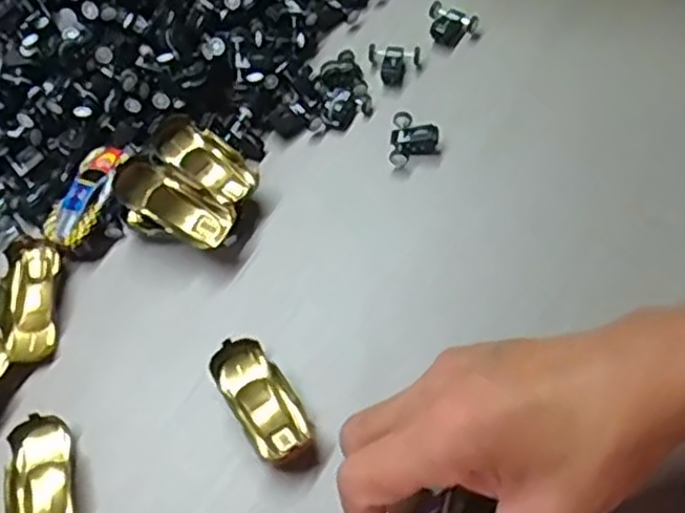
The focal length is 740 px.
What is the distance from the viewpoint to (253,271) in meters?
0.393

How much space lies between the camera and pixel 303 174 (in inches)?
16.66

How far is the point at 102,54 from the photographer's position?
1.331 feet

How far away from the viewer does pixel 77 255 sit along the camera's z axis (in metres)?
0.397

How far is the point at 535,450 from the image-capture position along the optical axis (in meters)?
0.238

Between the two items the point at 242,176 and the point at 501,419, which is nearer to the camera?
the point at 501,419

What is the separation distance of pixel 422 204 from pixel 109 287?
17.5 cm

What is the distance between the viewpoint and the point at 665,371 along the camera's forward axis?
246 millimetres

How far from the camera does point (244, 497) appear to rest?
33.3 centimetres

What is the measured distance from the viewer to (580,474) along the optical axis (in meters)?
0.237

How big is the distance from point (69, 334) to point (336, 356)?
0.452 ft

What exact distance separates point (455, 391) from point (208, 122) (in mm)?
237

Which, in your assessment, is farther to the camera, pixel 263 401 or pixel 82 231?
pixel 82 231

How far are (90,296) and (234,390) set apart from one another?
0.323 feet

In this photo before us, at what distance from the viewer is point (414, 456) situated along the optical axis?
0.248 metres

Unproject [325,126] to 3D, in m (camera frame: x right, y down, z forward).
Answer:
(-0.010, -0.077, 0.439)

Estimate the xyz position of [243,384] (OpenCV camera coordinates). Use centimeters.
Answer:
(-4.7, 6.1, 35.7)

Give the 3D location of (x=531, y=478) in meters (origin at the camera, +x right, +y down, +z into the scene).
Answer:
(0.062, 0.073, 0.243)

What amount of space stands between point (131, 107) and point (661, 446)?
324 mm

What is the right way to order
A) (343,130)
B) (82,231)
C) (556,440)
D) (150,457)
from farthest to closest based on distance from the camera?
(343,130) → (82,231) → (150,457) → (556,440)

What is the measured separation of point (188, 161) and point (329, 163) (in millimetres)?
80

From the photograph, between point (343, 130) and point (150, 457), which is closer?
point (150, 457)

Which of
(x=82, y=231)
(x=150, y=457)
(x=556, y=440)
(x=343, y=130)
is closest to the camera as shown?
(x=556, y=440)
